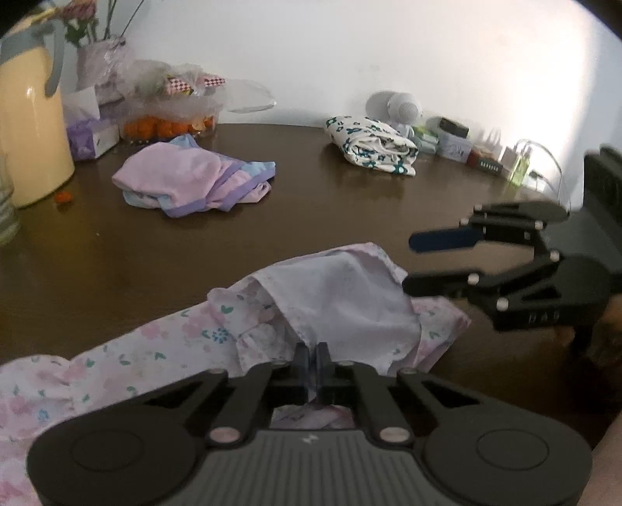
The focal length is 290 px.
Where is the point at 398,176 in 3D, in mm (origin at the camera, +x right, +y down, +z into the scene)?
(150, -182, 462)

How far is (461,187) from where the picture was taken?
49.8 cm

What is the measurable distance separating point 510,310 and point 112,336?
10.47 inches

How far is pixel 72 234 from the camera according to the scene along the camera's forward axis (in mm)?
250

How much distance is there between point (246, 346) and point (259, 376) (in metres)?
0.069

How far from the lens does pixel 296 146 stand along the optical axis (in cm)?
49.3

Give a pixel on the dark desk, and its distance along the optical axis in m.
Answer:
(311, 187), 0.379 m

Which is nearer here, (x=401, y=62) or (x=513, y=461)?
(x=513, y=461)

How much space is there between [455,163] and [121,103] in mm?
766

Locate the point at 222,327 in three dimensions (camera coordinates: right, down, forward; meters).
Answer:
(-0.056, 0.029, 0.174)

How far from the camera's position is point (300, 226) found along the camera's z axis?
308 millimetres

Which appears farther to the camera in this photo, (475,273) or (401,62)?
(401,62)

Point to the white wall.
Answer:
(428, 58)

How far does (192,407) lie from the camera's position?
0.226ft

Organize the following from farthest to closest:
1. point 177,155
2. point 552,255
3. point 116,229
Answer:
point 177,155
point 116,229
point 552,255

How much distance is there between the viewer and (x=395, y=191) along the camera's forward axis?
1.360ft

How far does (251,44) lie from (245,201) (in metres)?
0.449

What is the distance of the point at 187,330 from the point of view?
6.69 inches

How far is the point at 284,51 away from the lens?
1.599 feet
